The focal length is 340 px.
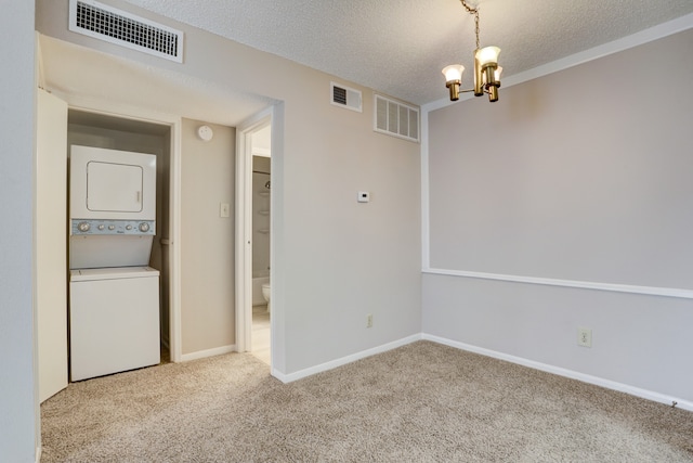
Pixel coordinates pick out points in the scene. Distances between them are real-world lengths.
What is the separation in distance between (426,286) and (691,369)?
1918 millimetres

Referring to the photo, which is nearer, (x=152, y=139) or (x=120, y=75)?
(x=120, y=75)

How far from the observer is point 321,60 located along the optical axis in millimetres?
2535

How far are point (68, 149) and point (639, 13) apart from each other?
4.18 metres

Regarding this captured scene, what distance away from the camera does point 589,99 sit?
8.02 feet

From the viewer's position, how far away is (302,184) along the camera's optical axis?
8.50 feet

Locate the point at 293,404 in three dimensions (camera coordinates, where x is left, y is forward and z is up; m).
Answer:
(0.33, 2.15, -1.09)

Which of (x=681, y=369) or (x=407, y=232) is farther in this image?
(x=407, y=232)

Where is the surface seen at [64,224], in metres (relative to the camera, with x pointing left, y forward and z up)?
(1.90, 2.31, 0.04)

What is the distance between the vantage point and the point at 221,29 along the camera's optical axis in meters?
2.14

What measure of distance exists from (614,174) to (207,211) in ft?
10.4

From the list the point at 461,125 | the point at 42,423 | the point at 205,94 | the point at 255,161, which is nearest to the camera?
the point at 42,423

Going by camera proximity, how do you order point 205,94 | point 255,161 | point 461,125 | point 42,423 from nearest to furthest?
point 42,423
point 205,94
point 461,125
point 255,161

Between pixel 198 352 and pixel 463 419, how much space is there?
2.21m

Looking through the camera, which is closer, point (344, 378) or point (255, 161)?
point (344, 378)

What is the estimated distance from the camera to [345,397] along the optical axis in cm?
225

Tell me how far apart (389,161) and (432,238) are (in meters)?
0.89

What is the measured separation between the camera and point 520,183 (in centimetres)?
281

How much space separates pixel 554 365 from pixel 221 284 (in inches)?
111

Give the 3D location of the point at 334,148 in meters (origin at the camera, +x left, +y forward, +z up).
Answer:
(0.10, 2.77, 0.67)

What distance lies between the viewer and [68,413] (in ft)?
6.66

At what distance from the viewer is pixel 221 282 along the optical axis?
10.3 feet

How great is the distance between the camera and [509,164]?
287 centimetres
